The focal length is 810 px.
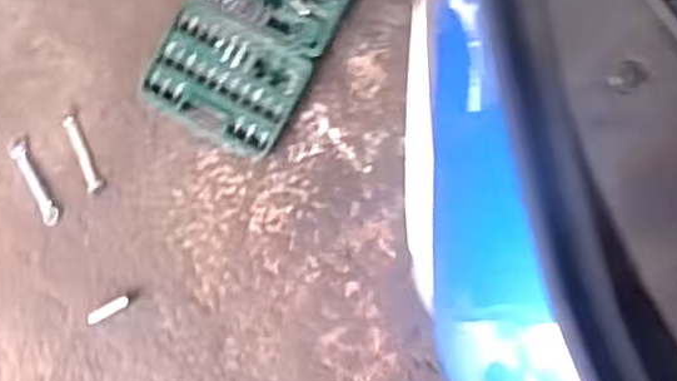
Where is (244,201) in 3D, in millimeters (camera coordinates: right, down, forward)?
(-161, 19, 1389)

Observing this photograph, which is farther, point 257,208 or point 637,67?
point 257,208

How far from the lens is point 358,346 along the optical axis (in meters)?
1.331

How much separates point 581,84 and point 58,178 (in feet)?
3.852

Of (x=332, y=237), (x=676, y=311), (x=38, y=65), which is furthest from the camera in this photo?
(x=38, y=65)

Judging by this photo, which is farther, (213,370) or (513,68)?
(213,370)

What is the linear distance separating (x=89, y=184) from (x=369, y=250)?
0.517 meters

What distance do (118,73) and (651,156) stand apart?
1.167 metres

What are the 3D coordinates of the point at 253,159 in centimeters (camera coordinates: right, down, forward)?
(-14.5, -5.2, 138.9)

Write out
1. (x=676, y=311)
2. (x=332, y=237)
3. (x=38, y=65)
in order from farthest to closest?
(x=38, y=65) > (x=332, y=237) > (x=676, y=311)

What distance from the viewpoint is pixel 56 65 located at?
1.490 meters

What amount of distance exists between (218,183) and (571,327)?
998 millimetres

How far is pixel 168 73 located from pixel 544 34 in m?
1.035

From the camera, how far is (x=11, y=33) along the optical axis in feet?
4.980

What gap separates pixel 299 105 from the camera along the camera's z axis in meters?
1.395

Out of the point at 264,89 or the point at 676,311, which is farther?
the point at 264,89

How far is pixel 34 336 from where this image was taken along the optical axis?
1.447 meters

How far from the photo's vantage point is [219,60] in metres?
1.414

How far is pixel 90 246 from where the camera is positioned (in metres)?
1.442

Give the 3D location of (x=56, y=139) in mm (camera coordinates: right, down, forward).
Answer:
(-508, -91, 1471)

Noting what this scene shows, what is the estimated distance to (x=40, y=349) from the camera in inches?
56.84

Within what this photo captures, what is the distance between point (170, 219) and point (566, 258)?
3.402 ft

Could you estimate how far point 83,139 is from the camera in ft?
4.791
